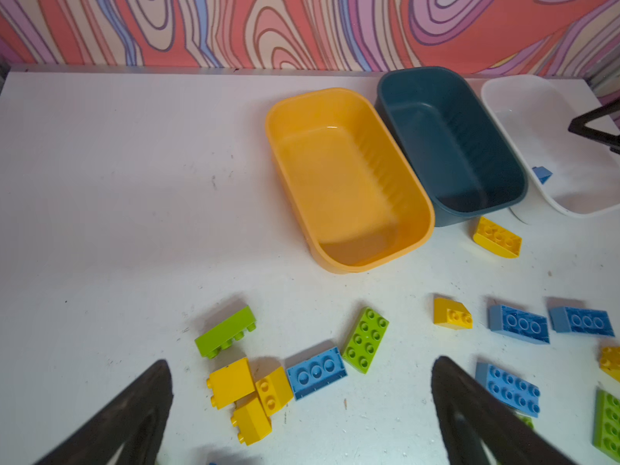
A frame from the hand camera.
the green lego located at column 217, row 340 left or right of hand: left
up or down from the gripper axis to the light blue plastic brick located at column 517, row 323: down
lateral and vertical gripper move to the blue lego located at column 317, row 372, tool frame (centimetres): 2.5 right; 18.4 down
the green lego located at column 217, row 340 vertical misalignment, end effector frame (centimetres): 13.5 down
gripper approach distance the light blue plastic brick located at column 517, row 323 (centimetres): 18.3
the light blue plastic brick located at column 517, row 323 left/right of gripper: right
